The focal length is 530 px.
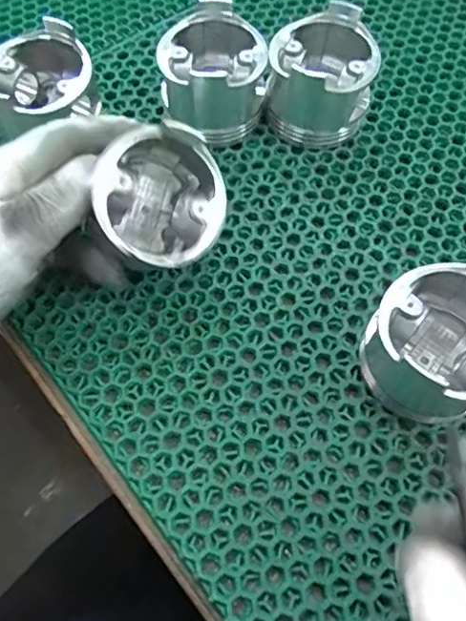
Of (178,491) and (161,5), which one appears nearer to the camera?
(178,491)

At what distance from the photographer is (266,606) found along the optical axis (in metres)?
0.249

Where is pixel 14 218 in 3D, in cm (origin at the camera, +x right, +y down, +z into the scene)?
(-10.0, -4.2, 24.2)

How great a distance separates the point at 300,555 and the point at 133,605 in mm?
182

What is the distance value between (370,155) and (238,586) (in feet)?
0.915

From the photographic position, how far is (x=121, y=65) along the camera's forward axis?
15.77 inches

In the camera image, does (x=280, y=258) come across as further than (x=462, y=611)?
Yes

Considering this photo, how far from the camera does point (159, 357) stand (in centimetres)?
30.1

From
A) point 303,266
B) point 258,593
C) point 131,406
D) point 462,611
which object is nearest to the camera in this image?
point 462,611

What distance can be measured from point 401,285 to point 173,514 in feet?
0.531

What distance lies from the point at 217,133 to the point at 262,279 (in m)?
0.112

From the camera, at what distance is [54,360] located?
0.298 meters

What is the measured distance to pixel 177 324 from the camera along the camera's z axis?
31.0 centimetres

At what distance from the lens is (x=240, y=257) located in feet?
1.079

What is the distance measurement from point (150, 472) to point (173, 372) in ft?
0.182

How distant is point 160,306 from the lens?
1.036 feet

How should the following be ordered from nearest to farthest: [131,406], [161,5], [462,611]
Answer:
[462,611]
[131,406]
[161,5]

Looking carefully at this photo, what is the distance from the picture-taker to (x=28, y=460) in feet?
3.019

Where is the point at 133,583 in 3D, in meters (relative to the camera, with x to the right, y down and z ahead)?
(-0.074, 0.202, 0.390)

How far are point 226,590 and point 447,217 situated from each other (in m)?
0.256

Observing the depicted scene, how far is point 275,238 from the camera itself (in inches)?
13.22

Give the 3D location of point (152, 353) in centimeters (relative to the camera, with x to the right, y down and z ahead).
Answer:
(-4.6, 2.5, 30.2)
